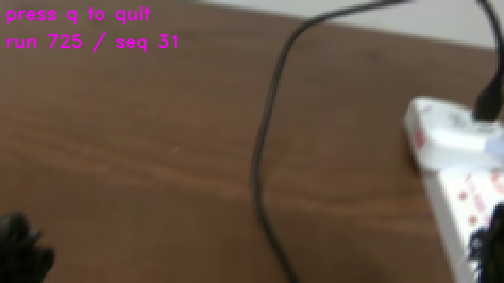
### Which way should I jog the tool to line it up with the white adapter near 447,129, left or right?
right

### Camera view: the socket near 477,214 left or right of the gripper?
right

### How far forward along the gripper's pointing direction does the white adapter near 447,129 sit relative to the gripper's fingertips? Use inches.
9 inches

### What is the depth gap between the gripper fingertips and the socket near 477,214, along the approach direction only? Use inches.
7 inches

